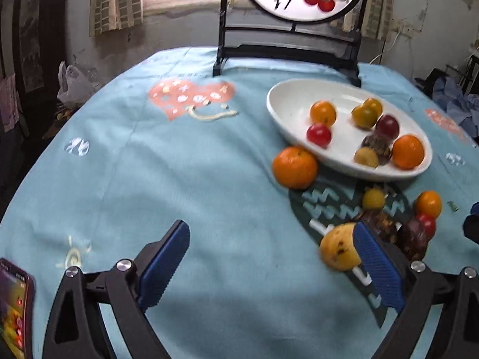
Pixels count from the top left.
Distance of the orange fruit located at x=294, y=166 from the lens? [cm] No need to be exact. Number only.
20
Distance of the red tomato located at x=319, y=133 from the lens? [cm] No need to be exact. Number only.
23
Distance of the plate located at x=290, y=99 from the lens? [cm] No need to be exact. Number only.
33
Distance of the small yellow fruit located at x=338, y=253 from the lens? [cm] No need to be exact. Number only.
14
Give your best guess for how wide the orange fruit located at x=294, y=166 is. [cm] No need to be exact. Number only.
4
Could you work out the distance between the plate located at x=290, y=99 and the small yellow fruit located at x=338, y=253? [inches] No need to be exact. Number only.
10
